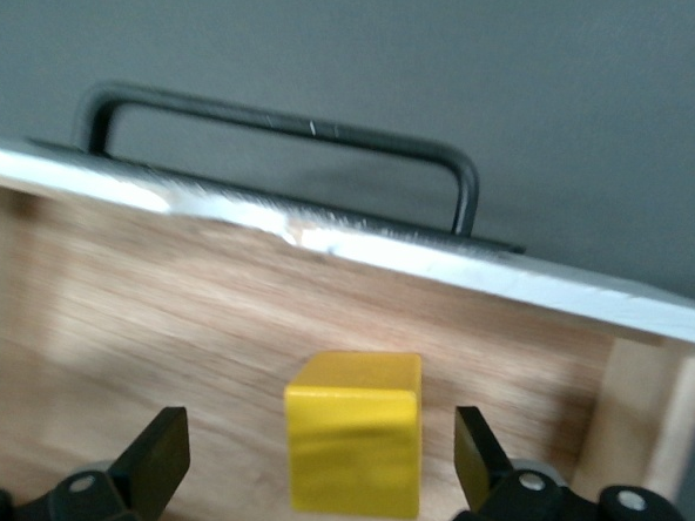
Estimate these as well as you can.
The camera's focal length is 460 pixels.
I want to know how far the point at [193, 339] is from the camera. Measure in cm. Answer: 22.3
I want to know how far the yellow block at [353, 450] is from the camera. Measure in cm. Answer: 15.6
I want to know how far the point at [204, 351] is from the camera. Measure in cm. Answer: 22.3
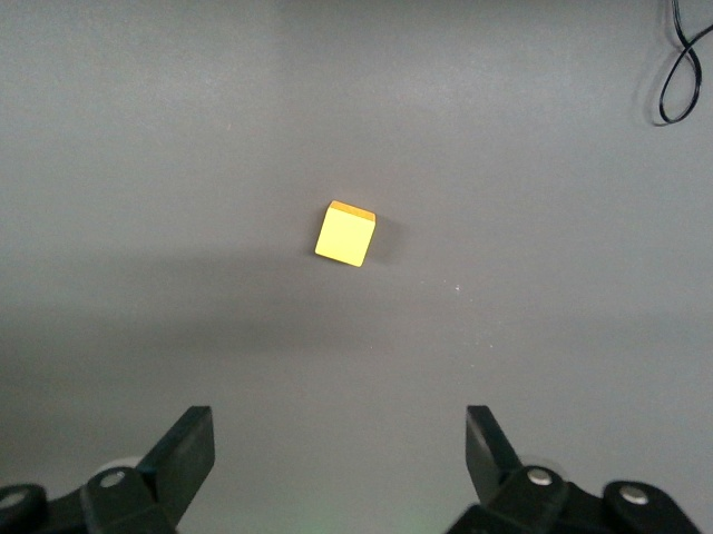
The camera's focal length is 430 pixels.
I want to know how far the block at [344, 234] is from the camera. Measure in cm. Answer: 43.9
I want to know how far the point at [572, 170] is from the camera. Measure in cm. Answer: 46.7
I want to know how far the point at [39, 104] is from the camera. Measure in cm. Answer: 45.5
